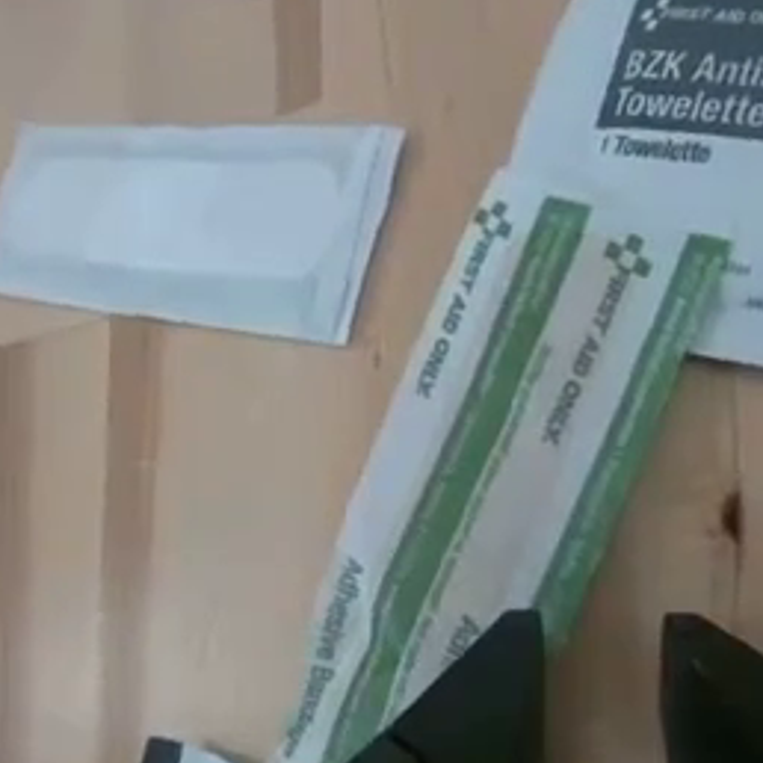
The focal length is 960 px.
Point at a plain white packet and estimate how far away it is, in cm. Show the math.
Location: (187, 226)
Opposite edges: (172, 322), (200, 129)
Span in the image = sqrt((200 - 172)^2 + (322 - 129)^2) = 195 px
True span ≈ 3.2 cm
Distance = focal length * true span / span in the image = 960 * 3.2 / 195 = 15.8 cm
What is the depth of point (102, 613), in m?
0.145
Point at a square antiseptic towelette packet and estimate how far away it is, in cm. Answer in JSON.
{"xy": [752, 66], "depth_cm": 11.3}
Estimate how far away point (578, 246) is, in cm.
11.9
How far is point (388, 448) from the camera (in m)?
0.126
